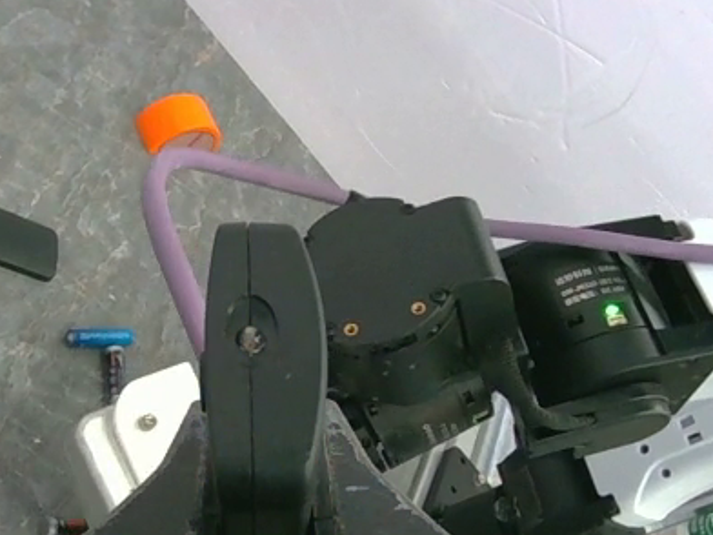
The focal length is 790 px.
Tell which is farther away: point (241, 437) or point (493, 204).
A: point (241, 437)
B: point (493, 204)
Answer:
B
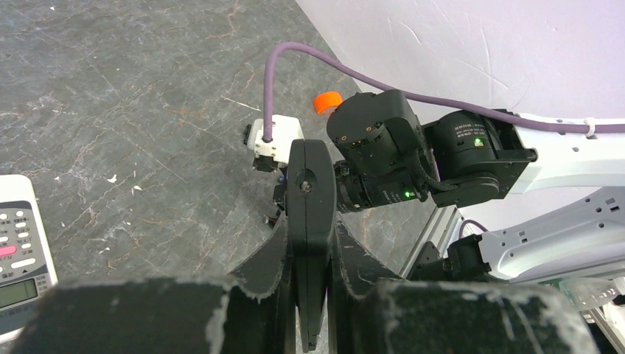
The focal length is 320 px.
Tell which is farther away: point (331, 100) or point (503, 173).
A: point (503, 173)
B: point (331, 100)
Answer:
B
